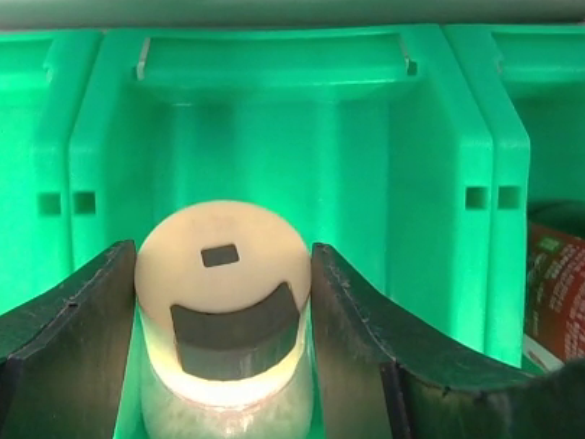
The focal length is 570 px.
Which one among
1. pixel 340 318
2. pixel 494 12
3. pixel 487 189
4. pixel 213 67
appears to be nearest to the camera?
pixel 340 318

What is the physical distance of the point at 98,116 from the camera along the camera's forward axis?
0.162 meters

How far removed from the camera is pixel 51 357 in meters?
0.082

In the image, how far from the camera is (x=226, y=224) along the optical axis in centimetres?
14.8

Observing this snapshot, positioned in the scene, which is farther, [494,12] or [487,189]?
[494,12]

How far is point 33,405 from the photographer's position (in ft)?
0.251

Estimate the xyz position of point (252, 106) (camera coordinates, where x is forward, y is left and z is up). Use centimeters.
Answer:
(22.3, 1.6, 4.5)

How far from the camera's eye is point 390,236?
0.795ft

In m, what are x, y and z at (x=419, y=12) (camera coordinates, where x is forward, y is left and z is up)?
(0.229, -0.051, 0.084)

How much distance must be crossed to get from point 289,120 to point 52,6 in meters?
0.099

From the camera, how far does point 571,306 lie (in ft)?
0.587

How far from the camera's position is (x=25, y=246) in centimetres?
23.1

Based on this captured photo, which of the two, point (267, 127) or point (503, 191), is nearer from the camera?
point (503, 191)

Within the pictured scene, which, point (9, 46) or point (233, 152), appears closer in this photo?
point (9, 46)

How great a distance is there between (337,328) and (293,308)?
1.25 inches

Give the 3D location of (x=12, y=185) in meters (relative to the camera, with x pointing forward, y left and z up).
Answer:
(0.226, 0.117, 0.014)

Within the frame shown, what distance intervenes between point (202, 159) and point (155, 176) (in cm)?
2.2

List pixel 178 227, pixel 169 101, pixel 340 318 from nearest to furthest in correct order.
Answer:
pixel 340 318 → pixel 178 227 → pixel 169 101

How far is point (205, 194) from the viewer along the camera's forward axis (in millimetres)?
233

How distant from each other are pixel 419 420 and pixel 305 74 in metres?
0.153

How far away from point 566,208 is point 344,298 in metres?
0.152

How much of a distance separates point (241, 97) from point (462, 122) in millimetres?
82

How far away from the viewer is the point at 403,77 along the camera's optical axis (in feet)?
0.634
